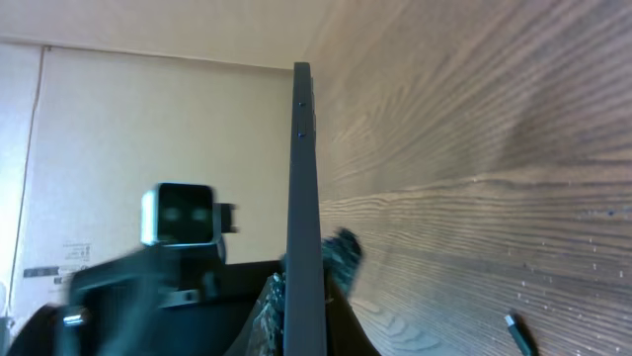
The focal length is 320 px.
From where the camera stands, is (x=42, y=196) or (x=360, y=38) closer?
(x=360, y=38)

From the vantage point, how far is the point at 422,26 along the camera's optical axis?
341 millimetres

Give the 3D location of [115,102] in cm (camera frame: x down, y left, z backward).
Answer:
(-20.1, 53.7, -86.2)

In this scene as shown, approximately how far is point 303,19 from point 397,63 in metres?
0.361

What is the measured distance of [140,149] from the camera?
861mm

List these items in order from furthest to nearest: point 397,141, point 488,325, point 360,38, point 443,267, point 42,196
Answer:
point 42,196 → point 360,38 → point 397,141 → point 443,267 → point 488,325

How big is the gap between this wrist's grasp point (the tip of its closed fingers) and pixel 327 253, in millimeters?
81

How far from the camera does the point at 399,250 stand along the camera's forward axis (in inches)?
15.78

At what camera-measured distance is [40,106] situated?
32.07 inches

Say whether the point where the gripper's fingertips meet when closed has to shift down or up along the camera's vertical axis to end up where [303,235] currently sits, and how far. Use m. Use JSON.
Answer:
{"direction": "up", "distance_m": 0.019}

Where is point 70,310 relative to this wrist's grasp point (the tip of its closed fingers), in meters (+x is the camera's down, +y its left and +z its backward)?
(0.022, 0.103, -0.040)

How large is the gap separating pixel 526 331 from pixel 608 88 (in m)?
0.173

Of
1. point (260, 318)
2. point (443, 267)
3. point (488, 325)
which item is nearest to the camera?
point (260, 318)

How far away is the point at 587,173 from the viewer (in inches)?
7.52

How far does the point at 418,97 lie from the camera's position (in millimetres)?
353

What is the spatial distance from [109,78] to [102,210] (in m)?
0.357

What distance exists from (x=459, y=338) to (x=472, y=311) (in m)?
0.039

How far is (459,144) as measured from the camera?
293 millimetres

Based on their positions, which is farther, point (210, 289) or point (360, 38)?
point (360, 38)

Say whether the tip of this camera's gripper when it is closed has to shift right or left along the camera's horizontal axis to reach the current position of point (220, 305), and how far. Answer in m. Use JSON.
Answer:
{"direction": "left", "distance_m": 0.055}

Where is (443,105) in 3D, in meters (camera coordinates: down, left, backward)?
(-0.070, -0.128, -0.312)

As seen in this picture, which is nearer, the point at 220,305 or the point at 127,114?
the point at 220,305

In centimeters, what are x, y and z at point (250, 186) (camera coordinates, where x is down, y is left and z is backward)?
(2.8, 18.1, -92.4)

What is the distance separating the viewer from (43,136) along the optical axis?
808mm

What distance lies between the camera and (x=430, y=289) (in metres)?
0.343

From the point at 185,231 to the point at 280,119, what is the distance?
79.8 cm

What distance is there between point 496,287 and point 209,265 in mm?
225
